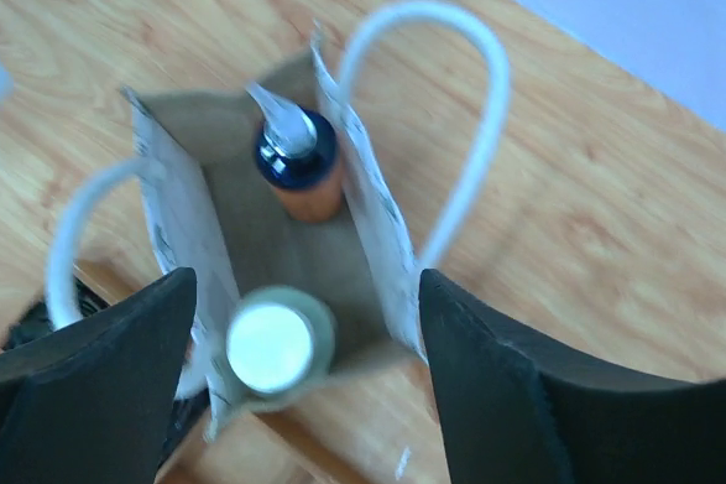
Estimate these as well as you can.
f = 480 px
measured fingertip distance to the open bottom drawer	Not visible.
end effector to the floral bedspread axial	Not in this picture.
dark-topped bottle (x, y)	302,168
